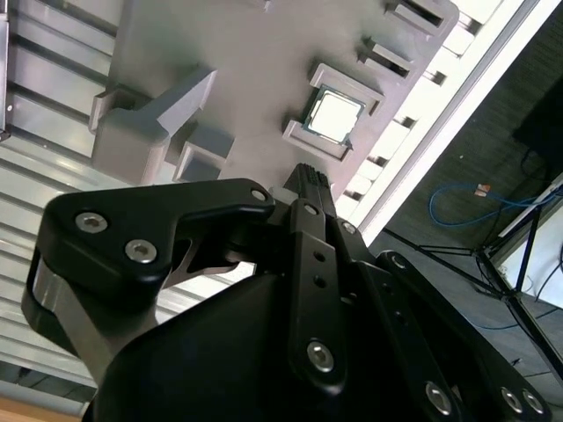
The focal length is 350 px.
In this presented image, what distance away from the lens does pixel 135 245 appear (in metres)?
0.075

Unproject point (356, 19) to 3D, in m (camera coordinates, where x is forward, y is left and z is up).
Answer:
(0.245, -0.054, 0.134)

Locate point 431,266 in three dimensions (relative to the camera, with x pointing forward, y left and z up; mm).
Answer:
(1466, -638, -244)

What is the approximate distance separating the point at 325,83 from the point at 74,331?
23.4cm

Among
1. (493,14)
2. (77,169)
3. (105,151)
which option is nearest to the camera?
(105,151)

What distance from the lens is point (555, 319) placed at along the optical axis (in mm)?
1572

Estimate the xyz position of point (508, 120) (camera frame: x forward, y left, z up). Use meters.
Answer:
(1.118, -0.738, 0.290)

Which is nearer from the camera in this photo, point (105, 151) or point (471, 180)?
point (105, 151)

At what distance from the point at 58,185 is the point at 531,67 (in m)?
1.256

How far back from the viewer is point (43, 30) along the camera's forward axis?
10.34 inches

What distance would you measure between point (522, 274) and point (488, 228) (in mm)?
326

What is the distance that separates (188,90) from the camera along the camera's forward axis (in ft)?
0.702

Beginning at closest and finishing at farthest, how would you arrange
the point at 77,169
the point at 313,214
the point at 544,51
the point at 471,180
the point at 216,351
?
1. the point at 216,351
2. the point at 313,214
3. the point at 77,169
4. the point at 544,51
5. the point at 471,180

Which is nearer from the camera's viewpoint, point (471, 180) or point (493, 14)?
point (493, 14)

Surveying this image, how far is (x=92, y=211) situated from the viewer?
0.078 meters

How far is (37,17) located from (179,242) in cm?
27.1

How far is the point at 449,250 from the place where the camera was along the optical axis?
1.302 meters

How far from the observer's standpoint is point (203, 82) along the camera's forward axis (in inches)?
9.79

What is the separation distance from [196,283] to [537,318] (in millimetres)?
1778

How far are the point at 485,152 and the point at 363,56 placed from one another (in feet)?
3.729

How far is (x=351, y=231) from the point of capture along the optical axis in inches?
5.00

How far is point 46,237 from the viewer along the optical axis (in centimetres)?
7.2

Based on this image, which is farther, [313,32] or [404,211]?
[404,211]
